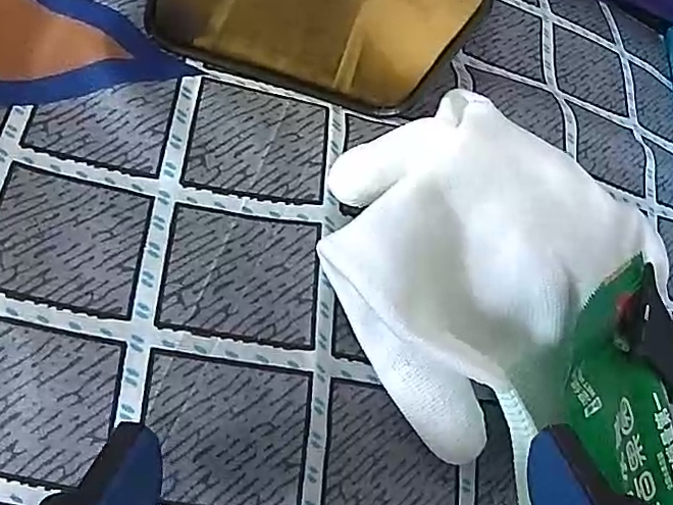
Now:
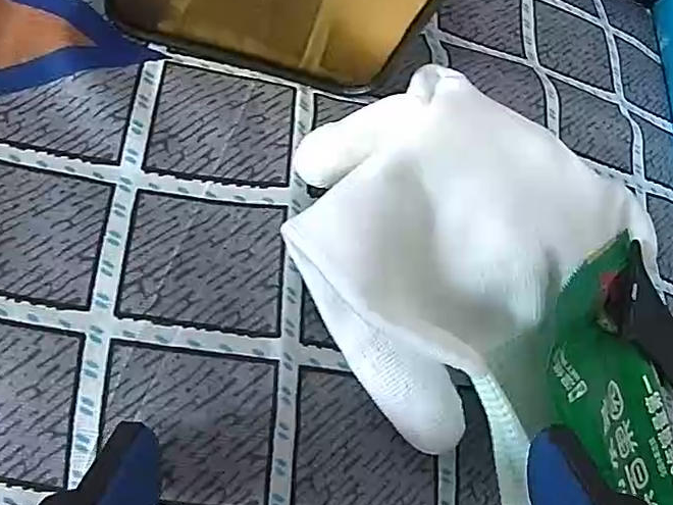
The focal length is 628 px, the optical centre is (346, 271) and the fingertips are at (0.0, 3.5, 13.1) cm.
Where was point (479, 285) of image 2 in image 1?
[502, 303]
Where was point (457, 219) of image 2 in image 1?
[482, 240]
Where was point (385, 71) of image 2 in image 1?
[415, 94]
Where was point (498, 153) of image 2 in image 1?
[520, 177]
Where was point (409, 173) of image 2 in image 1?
[438, 195]
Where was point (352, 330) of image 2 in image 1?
[383, 344]
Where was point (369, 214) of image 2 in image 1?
[400, 234]
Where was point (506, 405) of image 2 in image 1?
[527, 419]
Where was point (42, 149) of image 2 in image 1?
[82, 160]
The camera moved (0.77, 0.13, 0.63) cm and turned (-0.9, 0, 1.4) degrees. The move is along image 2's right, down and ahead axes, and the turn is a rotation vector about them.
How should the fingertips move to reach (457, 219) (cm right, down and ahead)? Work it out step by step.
Match in image 1: (482, 240)
Lens distortion: too large to triangulate
Estimated depth ≈ 14.5 cm
Right of the camera = (x − centre x) × depth / focal length = (457 − 346) × 14.5 / 628 = 2.6 cm
Down from the camera = (y − centre y) × depth / focal length = (219 − 271) × 14.5 / 628 = -1.2 cm
From the fingertips = (right, down, depth) − fingertips = (2.6, -1.2, 14.5) − (0.0, 3.5, 13.1) = (2.6, -4.7, 1.4) cm
Between the fingers? no
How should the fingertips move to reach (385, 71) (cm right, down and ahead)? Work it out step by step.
Match in image 1: (415, 94)
Lens distortion: small
With the camera's turn undone = (415, 94) rotated by (0.9, 0, -1.4) degrees = (411, 82)
Disparity in x = 411 − 385 = 26 px
Pixels from centre = 411 − 346 = 65 px
Depth = (focal length × move right − pixels from centre × move ahead) / disparity = (628 × 0.77 − 65 × 0.63) / 26 = (483.56 − 40.95) / 26 = 442.61 / 26 = 17.0 cm
Right of the camera ≈ 1.1 cm
Down from the camera ≈ -5.6 cm
From the fingertips = (right, down, depth) − fingertips = (1.1, -5.6, 17.0) − (0.0, 3.5, 13.1) = (1.1, -9.1, 3.9) cm
Between the fingers? no
